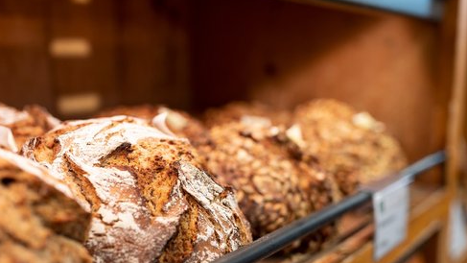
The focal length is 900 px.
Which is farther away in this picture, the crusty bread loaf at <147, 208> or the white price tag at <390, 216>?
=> My answer is the white price tag.
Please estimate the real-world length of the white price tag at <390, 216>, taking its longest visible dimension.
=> About 11.9 centimetres, I think.
